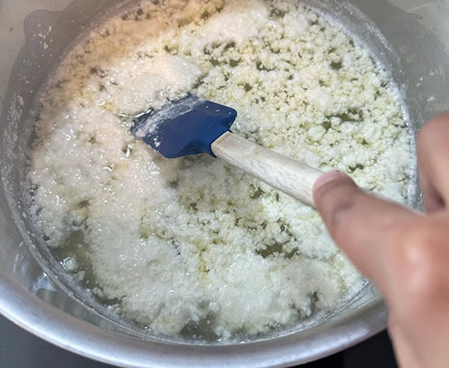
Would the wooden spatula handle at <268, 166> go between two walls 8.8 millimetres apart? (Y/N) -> N
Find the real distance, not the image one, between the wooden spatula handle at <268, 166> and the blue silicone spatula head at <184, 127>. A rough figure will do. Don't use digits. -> one hundred nine millimetres
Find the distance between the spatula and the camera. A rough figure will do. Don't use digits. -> five hundred sixty-five millimetres
